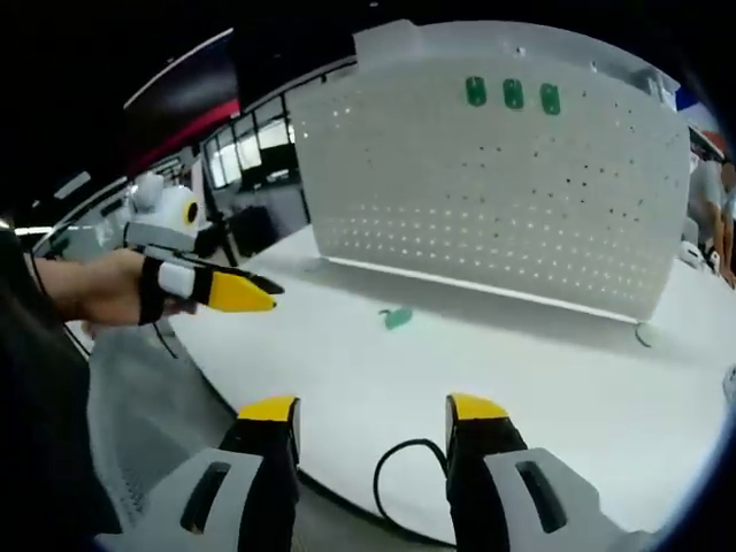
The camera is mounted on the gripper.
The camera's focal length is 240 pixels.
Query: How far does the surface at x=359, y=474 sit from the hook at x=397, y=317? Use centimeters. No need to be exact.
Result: 22 cm
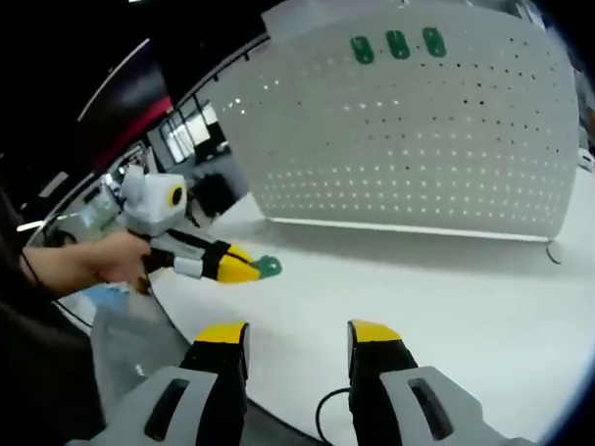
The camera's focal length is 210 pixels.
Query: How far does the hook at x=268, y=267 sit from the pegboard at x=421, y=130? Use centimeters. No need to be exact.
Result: 28 cm
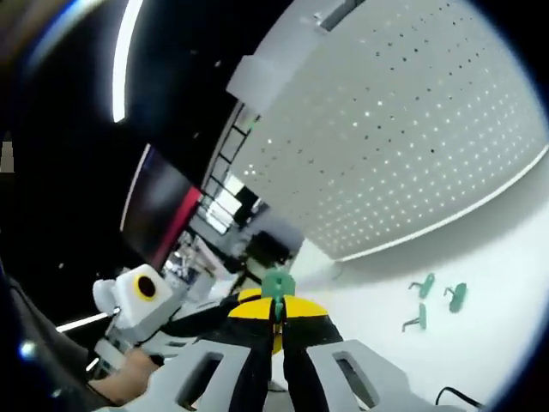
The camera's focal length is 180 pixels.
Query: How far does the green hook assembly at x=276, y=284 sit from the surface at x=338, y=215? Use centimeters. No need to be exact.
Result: 27 cm
